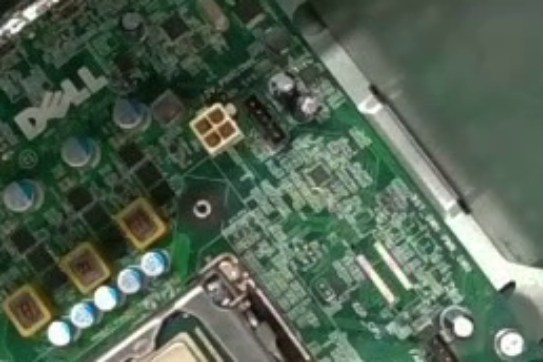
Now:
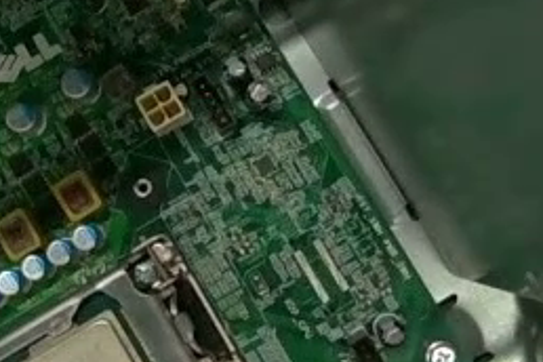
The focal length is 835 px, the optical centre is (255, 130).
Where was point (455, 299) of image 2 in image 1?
[514, 286]
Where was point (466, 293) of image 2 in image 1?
[523, 279]
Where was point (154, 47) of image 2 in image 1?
[198, 70]
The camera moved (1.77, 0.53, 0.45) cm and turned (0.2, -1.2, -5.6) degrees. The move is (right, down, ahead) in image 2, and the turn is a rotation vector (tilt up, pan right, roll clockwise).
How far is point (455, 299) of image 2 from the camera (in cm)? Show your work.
In image 1: (514, 286)
Lens distortion: small
With the camera's turn undone = (514, 286) rotated by (-0.2, 1.2, 5.6) degrees = (517, 316)
Shift in x = 517 - 455 = 62 px
Pixels from centre = 517 - 255 = 262 px
Depth = (focal length · move right - pixels from centre · move ahead) / shift = (835 · 1.77 - 262 · 0.45) / 62 = (1477.95 - 117.9) / 62 = 1360.05 / 62 = 21.9 cm
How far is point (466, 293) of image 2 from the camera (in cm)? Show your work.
In image 1: (523, 279)
Lens distortion: small
With the camera's turn undone = (523, 279) rotated by (-0.2, 1.2, 5.6) degrees = (526, 310)
Shift in x = 526 - 466 = 60 px
Pixels from centre = 526 - 255 = 271 px
Depth = (focal length · move right - pixels from centre · move ahead) / shift = (835 · 1.77 - 271 · 0.45) / 60 = (1477.95 - 121.95) / 60 = 1356 / 60 = 22.6 cm
